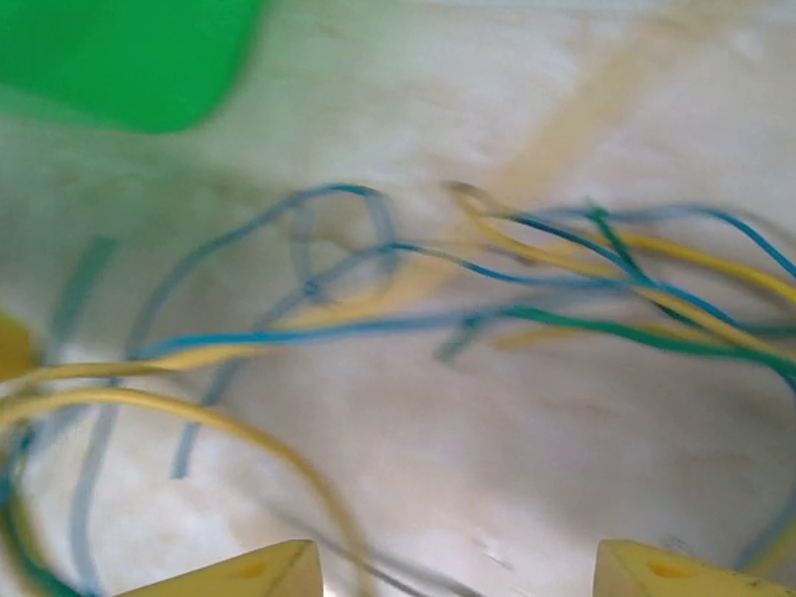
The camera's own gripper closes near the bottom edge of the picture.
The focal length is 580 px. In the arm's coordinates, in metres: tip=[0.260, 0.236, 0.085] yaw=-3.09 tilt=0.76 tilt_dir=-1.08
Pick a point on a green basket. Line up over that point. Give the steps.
Green basket: pixel (127, 58)
Going straight down, the gripper lands at: (558, 531)
Offset right in the picture ≈ -0.125 m
Offset up in the picture ≈ 0.150 m
Picture right, in the arm's axes = (cos(yaw), sin(yaw)) = (cos(-3.09), sin(-3.09)) = (-0.999, -0.052)
Picture up, in the arm's axes = (-sin(yaw), cos(yaw)) = (0.052, -0.999)
Move = offset right × picture right + offset up × picture up = -0.125 × (-0.999, -0.052) + 0.150 × (0.052, -0.999) = (0.133, -0.143) m
New position = tip + move = (0.260, 0.236) + (0.133, -0.143) = (0.393, 0.093) m
Length of the move = √(0.133² + (-0.143)²) = 0.195 m
Lined up before moving (within 0.02 m)? 0.195 ≥ 0.02, so no
